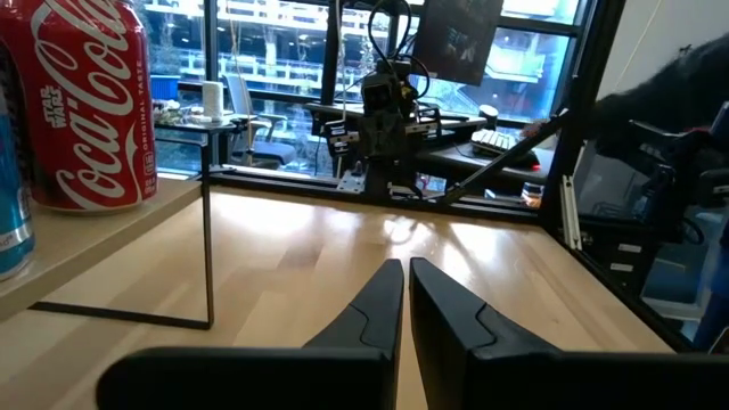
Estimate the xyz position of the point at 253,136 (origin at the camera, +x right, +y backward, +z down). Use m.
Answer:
(-0.920, -2.960, -0.584)

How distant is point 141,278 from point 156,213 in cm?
22.5

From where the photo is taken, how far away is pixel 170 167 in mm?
3508

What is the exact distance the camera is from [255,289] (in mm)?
424

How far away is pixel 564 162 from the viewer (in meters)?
0.72

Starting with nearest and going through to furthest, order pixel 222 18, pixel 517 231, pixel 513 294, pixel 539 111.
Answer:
pixel 513 294
pixel 517 231
pixel 222 18
pixel 539 111

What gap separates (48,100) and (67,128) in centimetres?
1.5

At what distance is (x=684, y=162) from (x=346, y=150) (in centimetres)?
66.5

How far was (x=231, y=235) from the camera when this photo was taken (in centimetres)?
55.6

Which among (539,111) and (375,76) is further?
(539,111)

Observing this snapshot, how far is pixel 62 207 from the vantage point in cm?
21.1

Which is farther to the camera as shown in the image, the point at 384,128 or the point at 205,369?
the point at 384,128

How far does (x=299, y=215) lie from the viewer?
660mm

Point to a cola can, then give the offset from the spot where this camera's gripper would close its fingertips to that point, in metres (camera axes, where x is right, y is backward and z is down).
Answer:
(92, 108), offset (-0.159, -0.088, -0.073)

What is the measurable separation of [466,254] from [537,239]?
0.19m

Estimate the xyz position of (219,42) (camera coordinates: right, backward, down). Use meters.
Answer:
(-1.272, -3.135, -1.422)

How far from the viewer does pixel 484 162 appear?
101.4cm

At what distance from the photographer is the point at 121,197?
0.720 feet
